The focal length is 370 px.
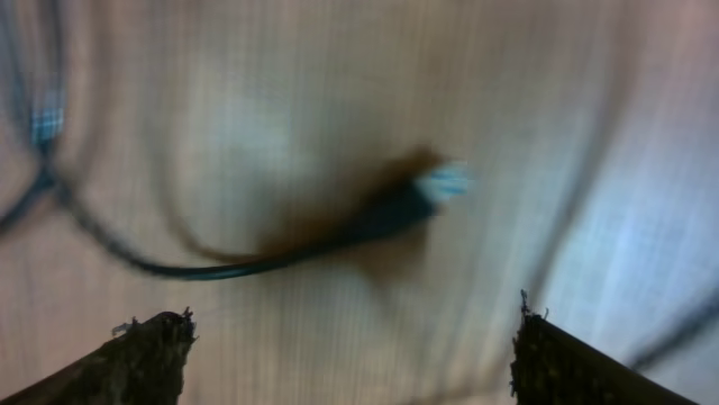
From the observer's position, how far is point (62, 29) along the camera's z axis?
0.401 ft

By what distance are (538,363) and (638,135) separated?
8.5 cm

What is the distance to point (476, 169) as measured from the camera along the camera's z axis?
0.12 m

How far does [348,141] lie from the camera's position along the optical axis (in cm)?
12.4

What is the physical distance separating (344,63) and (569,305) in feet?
0.38

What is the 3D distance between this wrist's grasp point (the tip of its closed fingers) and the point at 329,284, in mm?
43

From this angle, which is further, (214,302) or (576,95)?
(214,302)

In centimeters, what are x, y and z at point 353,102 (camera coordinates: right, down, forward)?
(-0.1, -3.3, 12.2)

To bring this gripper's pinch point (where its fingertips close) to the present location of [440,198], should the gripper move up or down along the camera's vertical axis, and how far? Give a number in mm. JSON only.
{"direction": "up", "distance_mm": 36}

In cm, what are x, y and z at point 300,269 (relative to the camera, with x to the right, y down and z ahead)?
(-2.1, 2.5, 13.6)

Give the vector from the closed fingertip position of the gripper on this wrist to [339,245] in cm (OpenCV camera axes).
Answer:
(-0.6, -1.9, 3.8)

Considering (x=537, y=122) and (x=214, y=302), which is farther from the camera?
(x=214, y=302)

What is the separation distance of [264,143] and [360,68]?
0.135 ft

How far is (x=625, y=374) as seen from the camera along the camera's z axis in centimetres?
6.4

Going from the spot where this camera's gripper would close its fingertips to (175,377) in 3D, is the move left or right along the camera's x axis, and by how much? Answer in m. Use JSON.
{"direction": "left", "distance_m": 0.044}

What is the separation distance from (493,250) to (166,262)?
12.2 cm

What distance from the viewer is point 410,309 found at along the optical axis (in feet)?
0.45

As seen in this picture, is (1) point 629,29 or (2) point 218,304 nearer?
(1) point 629,29

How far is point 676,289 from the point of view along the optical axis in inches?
5.05

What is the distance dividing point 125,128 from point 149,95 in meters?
0.02

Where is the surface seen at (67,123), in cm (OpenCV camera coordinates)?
(-10.3, -2.8, 12.9)

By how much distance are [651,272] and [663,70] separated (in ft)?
0.22

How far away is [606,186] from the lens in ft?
0.40

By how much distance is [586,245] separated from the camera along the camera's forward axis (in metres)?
0.13

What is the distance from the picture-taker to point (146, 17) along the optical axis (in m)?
0.12
